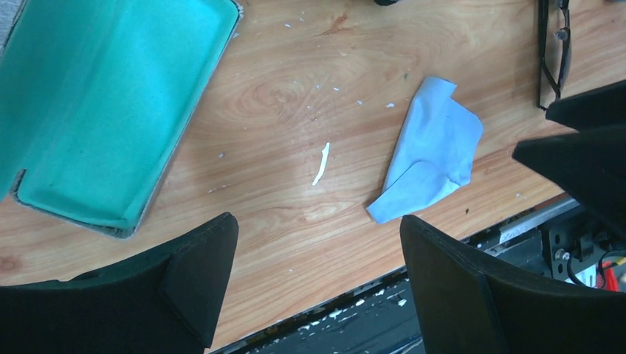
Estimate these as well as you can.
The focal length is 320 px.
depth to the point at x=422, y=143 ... 10 in
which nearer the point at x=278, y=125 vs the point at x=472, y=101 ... the point at x=278, y=125
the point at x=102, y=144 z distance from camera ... 8 in
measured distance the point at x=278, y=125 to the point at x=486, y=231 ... 9 in
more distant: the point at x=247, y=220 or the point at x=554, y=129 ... the point at x=554, y=129
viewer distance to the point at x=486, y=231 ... 12 in
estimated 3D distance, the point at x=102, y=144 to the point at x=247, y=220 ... 4 in
